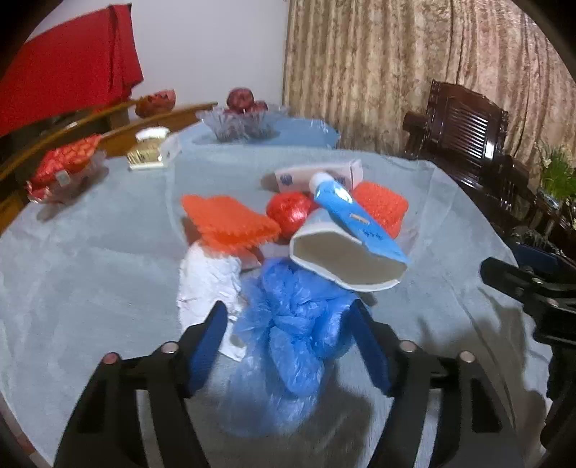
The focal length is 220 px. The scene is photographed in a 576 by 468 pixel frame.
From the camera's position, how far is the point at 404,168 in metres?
0.39

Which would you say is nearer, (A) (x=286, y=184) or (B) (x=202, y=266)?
(B) (x=202, y=266)

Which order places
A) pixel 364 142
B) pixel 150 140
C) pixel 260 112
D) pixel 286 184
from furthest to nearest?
pixel 364 142 > pixel 260 112 > pixel 150 140 > pixel 286 184

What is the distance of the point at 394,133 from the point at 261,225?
2.06m

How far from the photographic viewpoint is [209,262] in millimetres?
153

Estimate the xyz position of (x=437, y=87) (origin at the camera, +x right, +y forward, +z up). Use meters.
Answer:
(1.138, 1.060, 1.206)

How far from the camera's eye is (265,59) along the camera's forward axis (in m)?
1.62

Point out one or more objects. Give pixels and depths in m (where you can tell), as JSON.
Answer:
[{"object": "table", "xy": [90, 274]}, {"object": "crumpled blue plastic bag", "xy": [292, 324], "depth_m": 0.114}]

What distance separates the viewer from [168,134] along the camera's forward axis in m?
0.40

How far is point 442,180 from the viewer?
1.083 ft

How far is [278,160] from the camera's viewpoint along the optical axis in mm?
387

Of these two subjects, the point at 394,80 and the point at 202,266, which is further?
the point at 394,80

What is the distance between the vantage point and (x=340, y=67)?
1.56 meters

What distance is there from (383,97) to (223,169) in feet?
6.34

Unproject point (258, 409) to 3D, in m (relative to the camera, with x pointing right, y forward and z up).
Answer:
(-0.018, 0.104, -0.097)

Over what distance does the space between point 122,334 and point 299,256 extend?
0.16 metres

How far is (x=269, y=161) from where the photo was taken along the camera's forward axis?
38.7 cm

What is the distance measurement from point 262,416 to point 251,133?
22.78 inches
